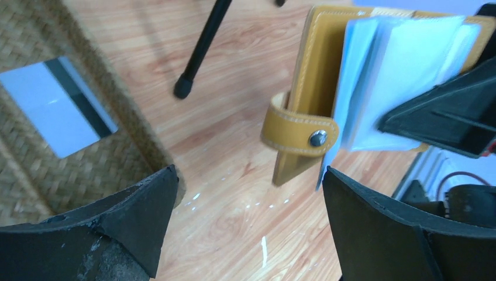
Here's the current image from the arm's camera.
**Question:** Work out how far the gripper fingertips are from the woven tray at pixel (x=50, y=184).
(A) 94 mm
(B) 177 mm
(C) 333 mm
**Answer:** (B) 177 mm

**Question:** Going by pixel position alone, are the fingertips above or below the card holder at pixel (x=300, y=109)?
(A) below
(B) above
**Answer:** (A) below

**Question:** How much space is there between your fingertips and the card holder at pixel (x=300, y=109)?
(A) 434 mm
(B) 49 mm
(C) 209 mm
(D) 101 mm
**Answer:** (B) 49 mm

